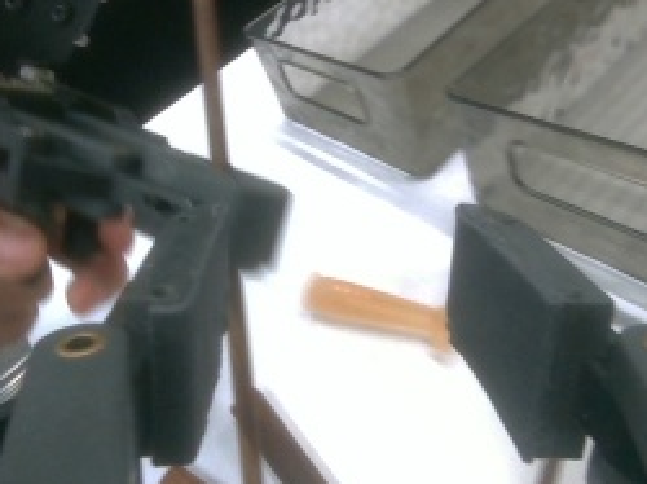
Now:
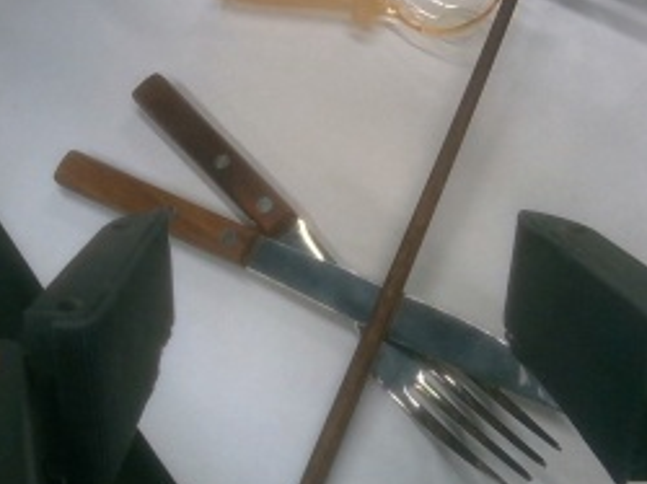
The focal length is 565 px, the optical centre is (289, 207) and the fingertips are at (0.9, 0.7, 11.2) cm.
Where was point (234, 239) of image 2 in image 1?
out of view
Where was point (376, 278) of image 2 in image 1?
out of view
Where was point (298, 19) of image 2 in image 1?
[382, 335]
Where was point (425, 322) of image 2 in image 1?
out of view
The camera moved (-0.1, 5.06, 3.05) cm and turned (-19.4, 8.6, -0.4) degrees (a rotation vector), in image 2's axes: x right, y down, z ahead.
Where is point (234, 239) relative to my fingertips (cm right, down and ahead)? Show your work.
Same point in image 1: out of view, so can't triangulate
Depth by eye ≈ 19.7 cm
Right of the camera = (x − centre x) × depth ÷ focal length = (234 − 289) × 19.7 ÷ 565 = -1.9 cm
Down from the camera = (y − centre y) × depth ÷ focal length = (239 − 207) × 19.7 ÷ 565 = 1.1 cm
From the fingertips = (right, down, depth) − fingertips = (-1.9, 1.1, 19.7) − (0.9, 0.7, 11.2) = (-2.8, 0.4, 8.5) cm
Between the fingers? no
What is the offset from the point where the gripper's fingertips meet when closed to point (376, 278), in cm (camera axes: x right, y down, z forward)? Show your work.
Same point in image 1: out of view, so can't triangulate
Depth by eye ≈ 18.8 cm
Right of the camera = (x − centre x) × depth ÷ focal length = (376 − 289) × 18.8 ÷ 565 = 2.9 cm
Down from the camera = (y − centre y) × depth ÷ focal length = (278 − 207) × 18.8 ÷ 565 = 2.4 cm
From the fingertips = (right, down, depth) − fingertips = (2.9, 2.4, 18.8) − (0.9, 0.7, 11.2) = (2.0, 1.7, 7.6) cm
Between the fingers? no
